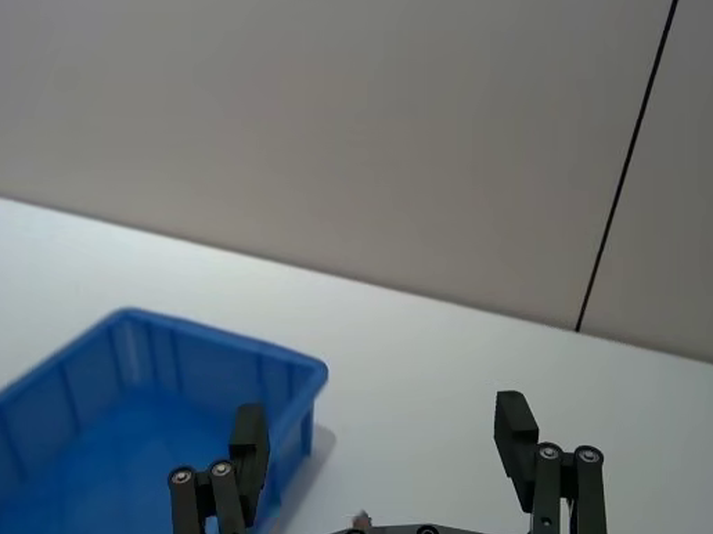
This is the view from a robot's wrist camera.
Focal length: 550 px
By what amount is the point at <186, 230> deeper than the point at <186, 35>?
[A] 11.3 centimetres
[B] 17.7 centimetres
[C] 43.3 centimetres
[D] 27.7 centimetres
-> A
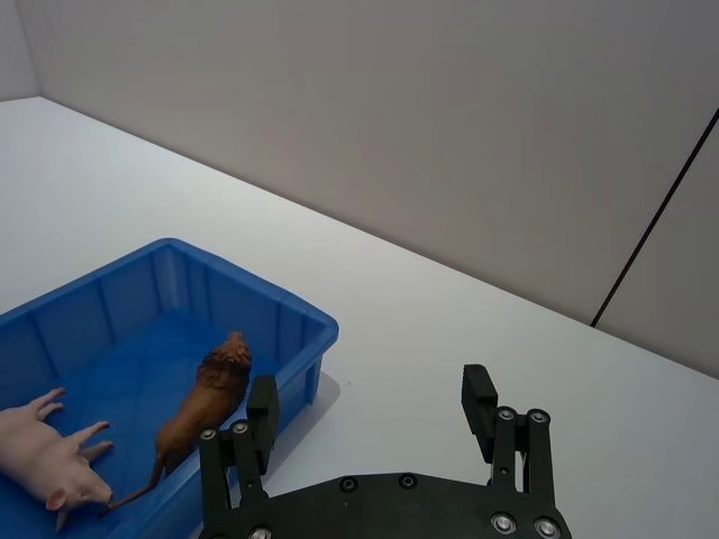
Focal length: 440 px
By what amount is the point at <84, 131> deeper than the point at <200, 292>?
[A] 54.9 centimetres
[B] 31.9 centimetres
-> B
